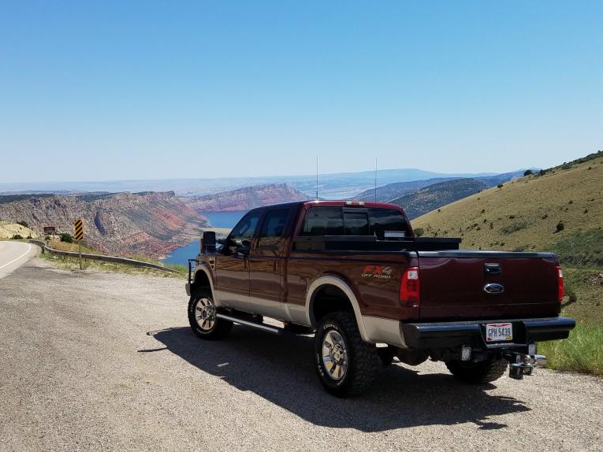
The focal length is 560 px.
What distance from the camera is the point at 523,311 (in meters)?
5.87

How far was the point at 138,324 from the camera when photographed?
10710mm

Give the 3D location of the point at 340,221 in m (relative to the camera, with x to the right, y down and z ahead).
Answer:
(0.52, -0.06, 7.53)

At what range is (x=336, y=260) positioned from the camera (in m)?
6.17

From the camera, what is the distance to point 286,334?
7.27 meters

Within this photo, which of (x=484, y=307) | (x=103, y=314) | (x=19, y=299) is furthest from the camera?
(x=19, y=299)

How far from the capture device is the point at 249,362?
768 cm

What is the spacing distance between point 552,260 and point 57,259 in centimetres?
3275

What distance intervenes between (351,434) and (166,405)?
1904 mm

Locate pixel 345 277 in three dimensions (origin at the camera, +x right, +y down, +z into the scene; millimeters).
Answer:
(468, 550, 6022)

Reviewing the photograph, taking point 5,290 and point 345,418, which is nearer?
point 345,418

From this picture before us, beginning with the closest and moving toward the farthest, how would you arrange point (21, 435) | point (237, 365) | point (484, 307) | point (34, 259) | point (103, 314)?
point (21, 435) → point (484, 307) → point (237, 365) → point (103, 314) → point (34, 259)

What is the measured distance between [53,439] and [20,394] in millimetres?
1540

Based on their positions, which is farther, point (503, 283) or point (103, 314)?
point (103, 314)

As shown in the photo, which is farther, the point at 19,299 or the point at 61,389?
the point at 19,299

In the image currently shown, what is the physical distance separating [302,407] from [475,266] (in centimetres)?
223

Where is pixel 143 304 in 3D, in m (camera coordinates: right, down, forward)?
(-3.87, 1.92, 13.76)

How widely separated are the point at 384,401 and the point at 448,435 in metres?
1.08

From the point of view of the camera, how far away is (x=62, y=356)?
7.78 m

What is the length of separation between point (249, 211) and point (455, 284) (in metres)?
3.96

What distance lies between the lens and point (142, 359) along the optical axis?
768 centimetres

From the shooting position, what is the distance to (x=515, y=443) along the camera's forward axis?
15.6 ft

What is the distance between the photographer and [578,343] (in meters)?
7.98
